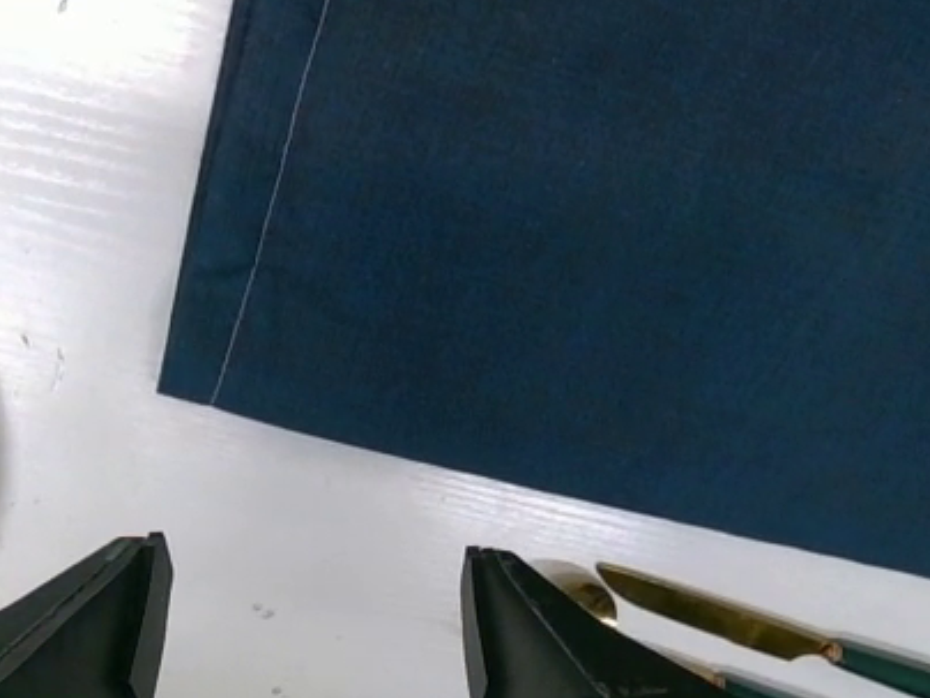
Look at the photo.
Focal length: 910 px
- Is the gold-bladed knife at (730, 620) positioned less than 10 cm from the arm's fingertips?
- nope
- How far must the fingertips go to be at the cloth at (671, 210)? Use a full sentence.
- The gap from the gripper tips to the cloth at (671, 210) is around 19.5 cm.
